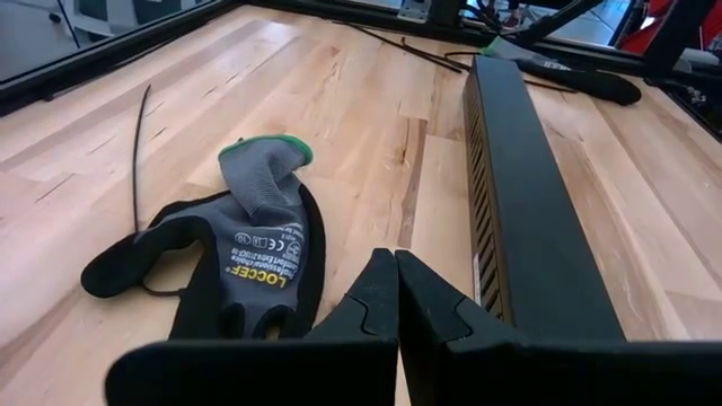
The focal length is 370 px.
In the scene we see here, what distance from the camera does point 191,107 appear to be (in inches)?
14.18

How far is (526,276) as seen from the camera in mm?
180

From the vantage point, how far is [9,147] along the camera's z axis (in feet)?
0.930

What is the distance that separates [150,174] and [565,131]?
1.397 feet

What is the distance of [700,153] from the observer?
419 mm

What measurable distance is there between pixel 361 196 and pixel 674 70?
691 millimetres

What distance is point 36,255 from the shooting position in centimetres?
21.3

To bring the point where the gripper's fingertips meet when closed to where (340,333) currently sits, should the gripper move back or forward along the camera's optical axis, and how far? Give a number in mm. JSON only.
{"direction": "back", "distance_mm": 49}

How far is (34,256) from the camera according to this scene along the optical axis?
0.696 feet

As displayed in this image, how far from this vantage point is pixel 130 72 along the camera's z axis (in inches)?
15.89

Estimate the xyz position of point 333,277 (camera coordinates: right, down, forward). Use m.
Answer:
(-0.019, 0.044, 0.226)

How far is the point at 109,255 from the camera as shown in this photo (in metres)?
0.202

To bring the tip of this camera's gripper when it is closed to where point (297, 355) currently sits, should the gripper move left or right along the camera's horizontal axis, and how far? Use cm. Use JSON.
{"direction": "left", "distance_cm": 1.6}

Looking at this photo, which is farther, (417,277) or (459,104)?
(459,104)

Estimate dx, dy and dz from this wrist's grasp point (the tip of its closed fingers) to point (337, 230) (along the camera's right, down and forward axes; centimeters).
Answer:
(-2.9, -0.2, 14.7)

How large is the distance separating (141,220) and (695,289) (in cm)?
38.6

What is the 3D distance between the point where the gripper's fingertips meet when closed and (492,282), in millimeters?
104

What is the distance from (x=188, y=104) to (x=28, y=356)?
261mm

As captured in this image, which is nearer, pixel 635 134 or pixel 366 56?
pixel 635 134

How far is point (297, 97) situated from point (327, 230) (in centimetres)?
20.8

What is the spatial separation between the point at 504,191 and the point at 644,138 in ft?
1.080

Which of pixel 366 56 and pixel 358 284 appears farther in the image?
pixel 366 56

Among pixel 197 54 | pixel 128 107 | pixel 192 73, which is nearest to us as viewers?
pixel 128 107

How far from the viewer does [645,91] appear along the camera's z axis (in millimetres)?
560

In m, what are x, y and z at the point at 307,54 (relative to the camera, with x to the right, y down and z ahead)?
(-0.079, -0.211, 0.506)

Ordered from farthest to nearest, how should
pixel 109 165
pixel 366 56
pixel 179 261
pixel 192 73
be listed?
pixel 366 56
pixel 192 73
pixel 109 165
pixel 179 261

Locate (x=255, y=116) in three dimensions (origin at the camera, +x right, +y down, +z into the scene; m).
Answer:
(-0.108, -0.089, 0.361)
